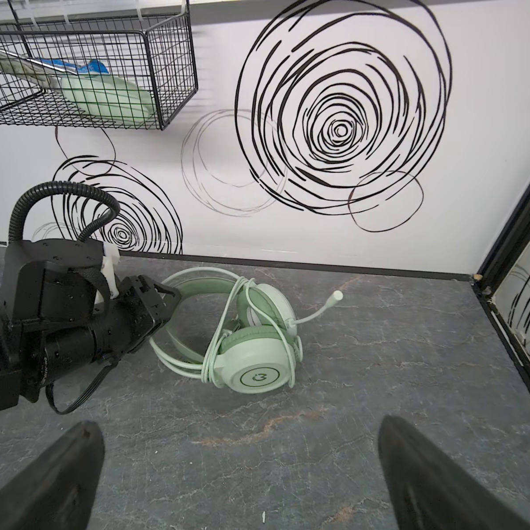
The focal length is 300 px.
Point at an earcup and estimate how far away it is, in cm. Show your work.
Pixel: (253, 367)
Edge pixels: (214, 366), (287, 354)
Span in the image = sqrt((287 - 214)**2 + (366 - 354)**2) = 74 px
Actual span ~ 8.4 cm
Depth = focal length * actual span / span in the image = 300 * 8.4 / 74 = 34.1 cm
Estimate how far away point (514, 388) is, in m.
0.400
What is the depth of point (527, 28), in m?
0.362
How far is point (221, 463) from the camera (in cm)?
35.7
